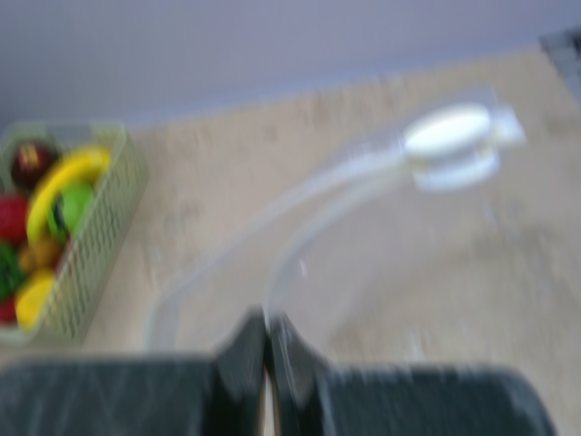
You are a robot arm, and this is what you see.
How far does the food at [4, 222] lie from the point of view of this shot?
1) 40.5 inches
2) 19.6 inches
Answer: 2
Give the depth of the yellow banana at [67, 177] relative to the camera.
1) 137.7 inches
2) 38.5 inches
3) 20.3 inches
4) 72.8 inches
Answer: 3
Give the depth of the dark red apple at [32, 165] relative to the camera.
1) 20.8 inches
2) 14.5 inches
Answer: 1
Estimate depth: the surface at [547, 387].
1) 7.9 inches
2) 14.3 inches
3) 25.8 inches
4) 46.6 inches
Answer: 2
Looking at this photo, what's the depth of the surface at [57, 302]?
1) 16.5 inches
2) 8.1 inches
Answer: 1
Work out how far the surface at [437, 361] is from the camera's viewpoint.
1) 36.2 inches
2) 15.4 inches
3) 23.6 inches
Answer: 2
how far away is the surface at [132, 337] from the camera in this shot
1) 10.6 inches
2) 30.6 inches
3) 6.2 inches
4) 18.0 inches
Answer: 4
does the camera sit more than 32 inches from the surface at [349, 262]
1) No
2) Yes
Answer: 1
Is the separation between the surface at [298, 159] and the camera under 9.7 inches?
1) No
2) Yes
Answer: 1
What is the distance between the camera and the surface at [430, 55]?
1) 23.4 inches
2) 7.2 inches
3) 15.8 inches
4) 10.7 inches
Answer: 1
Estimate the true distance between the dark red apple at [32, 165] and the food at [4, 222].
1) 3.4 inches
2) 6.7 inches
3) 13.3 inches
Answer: 1
